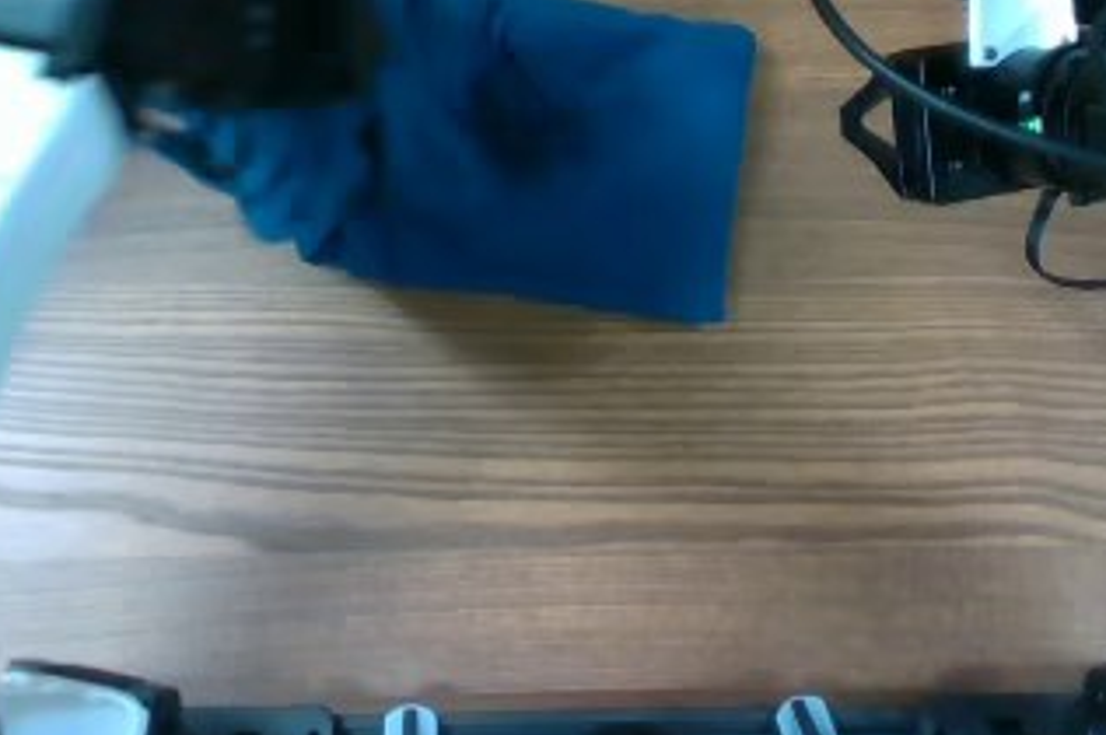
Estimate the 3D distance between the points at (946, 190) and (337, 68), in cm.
26.0
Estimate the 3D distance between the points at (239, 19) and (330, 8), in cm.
5.1
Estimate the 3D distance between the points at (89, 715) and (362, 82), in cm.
27.4
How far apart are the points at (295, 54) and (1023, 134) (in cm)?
30.0
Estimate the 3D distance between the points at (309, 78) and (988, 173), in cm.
29.0
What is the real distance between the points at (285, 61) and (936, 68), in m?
0.270
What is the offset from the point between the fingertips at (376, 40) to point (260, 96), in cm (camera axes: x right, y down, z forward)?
-3.8, 3.2, -9.0
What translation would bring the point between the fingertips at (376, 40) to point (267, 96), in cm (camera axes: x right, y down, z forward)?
-3.5, 3.2, -9.1
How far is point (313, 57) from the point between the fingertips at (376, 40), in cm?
10.3
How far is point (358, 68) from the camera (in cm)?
65.8
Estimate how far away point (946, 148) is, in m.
0.672
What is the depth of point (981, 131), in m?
0.674
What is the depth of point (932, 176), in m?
0.672
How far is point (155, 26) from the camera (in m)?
0.526
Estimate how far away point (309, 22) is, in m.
0.666
